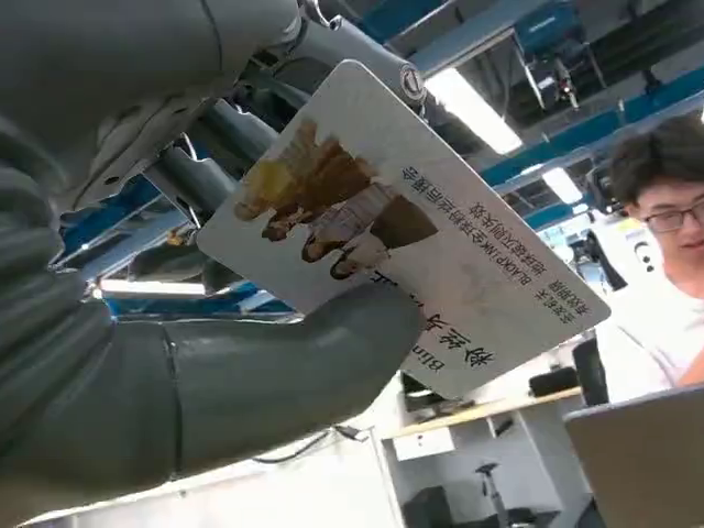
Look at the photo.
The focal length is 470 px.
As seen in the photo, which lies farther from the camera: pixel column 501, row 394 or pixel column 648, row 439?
pixel column 501, row 394
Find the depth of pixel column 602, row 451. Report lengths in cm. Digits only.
26.9
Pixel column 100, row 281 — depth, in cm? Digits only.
348.1
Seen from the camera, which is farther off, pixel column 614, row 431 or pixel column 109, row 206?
pixel column 109, row 206
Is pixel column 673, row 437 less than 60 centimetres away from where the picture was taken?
Yep.
